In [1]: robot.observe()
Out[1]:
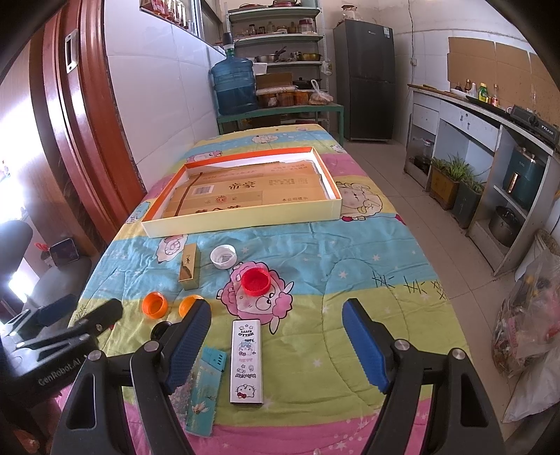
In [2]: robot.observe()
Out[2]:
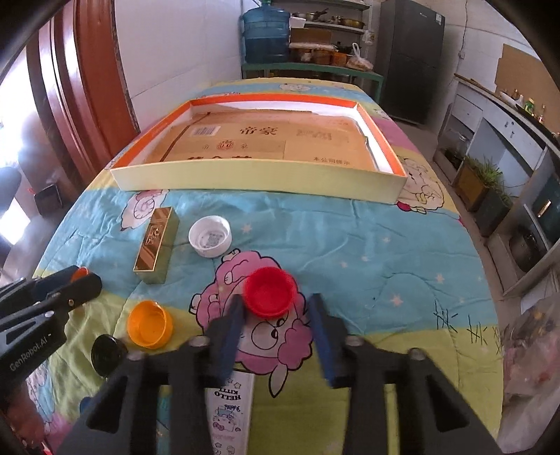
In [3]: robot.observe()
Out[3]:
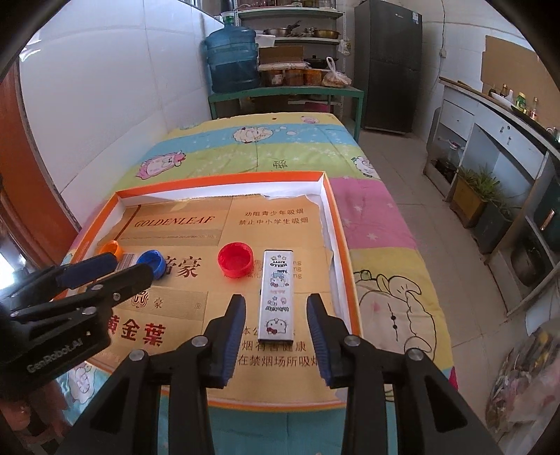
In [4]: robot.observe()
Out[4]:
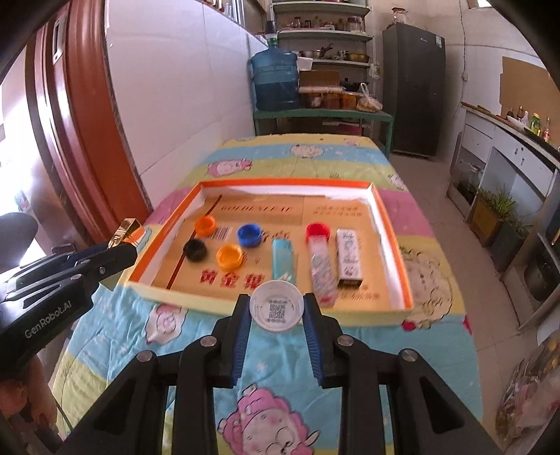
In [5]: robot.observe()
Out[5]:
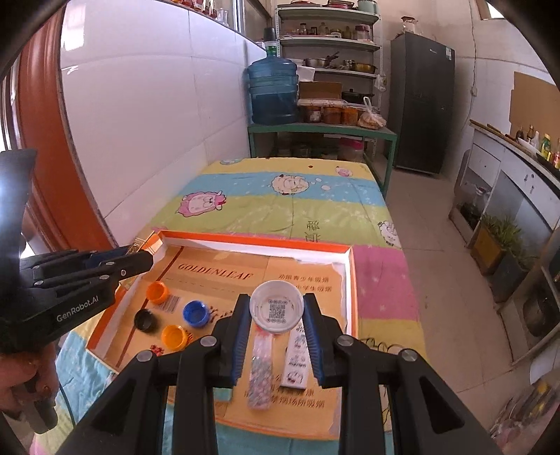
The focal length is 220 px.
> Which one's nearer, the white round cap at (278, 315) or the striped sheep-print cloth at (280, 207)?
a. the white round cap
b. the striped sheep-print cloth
a. the white round cap
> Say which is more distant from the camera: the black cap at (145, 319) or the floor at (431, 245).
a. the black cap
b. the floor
b. the floor
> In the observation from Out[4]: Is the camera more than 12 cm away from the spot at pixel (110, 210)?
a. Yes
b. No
a. Yes
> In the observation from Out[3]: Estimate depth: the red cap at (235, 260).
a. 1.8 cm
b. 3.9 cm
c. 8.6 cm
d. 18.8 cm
d. 18.8 cm
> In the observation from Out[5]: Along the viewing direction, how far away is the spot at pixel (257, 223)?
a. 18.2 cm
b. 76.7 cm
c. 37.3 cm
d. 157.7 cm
c. 37.3 cm
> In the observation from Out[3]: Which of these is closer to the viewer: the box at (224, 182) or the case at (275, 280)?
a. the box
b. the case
b. the case
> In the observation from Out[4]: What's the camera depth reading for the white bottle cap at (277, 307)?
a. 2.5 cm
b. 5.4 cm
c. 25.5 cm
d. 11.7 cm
d. 11.7 cm
